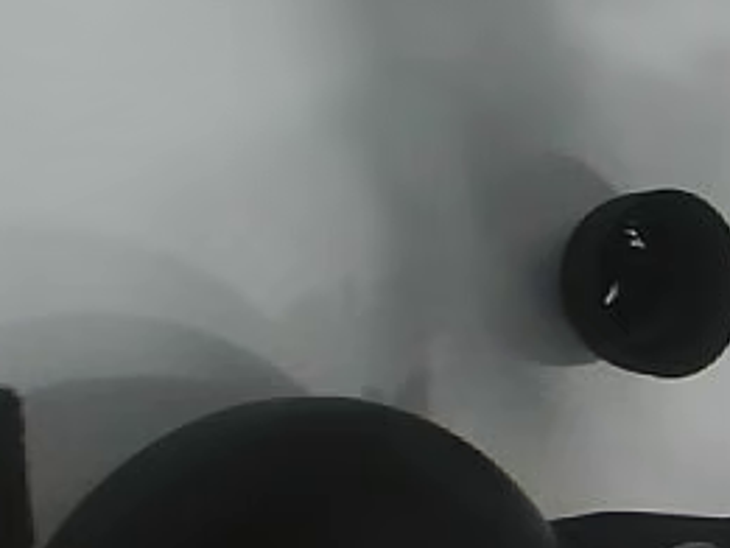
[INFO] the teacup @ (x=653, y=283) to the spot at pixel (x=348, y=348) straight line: 8.9 cm
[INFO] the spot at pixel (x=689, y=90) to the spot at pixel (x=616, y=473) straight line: 11.9 cm
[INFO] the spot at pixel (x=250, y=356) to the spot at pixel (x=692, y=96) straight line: 16.6 cm
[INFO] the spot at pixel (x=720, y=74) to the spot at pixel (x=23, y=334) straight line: 22.9 cm
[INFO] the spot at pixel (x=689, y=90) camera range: 42.4 cm
